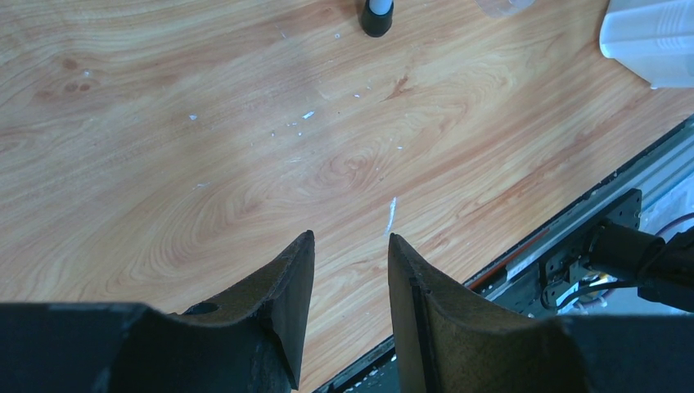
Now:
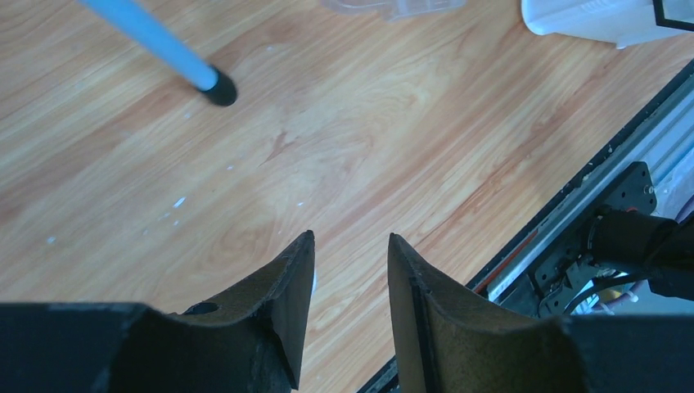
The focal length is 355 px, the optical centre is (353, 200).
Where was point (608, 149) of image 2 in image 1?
[614, 173]
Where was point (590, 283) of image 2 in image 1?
[577, 284]
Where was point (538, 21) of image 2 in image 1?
[610, 44]
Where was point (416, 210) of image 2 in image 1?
[479, 181]
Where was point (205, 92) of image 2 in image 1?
[369, 17]
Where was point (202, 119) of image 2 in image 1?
[348, 43]
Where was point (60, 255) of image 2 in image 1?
[195, 135]
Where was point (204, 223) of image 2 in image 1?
[322, 142]
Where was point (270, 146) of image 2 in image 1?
[392, 87]
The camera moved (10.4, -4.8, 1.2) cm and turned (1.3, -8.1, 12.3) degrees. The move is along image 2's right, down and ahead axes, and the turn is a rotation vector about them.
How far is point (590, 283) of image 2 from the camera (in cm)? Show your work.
Same point in image 1: (577, 284)
Lens distortion: small
With the camera's turn undone = (577, 284) rotated by (-1.3, 8.1, -12.3) degrees = (672, 241)
Disparity in x = 672 - 590 = 82 px
Pixels from centre = 672 - 353 = 319 px
Depth = (focal length * move right - pixels from centre * move ahead) / disparity = (355 * 10.4 - 319 * 1.2) / 82 = (3692 - 382.8) / 82 = 3309.2 / 82 = 40.4 cm
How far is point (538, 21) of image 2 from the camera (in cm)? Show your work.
Same point in image 1: (610, 44)
Lens distortion: small
With the camera's turn undone = (610, 44) rotated by (-1.3, 8.1, -12.3) degrees = (647, -26)
Disparity in x = 647 - 538 = 109 px
Pixels from centre = 647 - 353 = 294 px
Depth = (focal length * move right - pixels from centre * move ahead) / disparity = (355 * 10.4 - 294 * 1.2) / 109 = (3692 - 352.8) / 109 = 3339.2 / 109 = 30.6 cm
